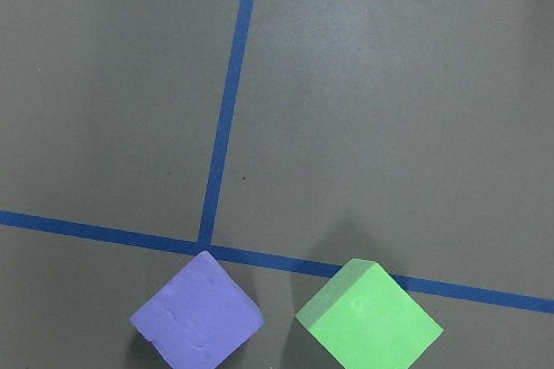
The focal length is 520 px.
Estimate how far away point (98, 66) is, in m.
0.38
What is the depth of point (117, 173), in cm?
38.1
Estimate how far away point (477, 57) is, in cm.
38.8
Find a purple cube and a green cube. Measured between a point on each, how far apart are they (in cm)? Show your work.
Purple cube: pixel (200, 316), depth ≈ 31.9 cm
Green cube: pixel (374, 330), depth ≈ 31.8 cm
Gap in the image plane ≈ 10.7 cm
Depth gap = 31.9 - 31.8 = 0.1 cm
Total distance = √(gap in the image plane² + depth gap²) = √(10.7² + 0.1²) = 10.7 cm
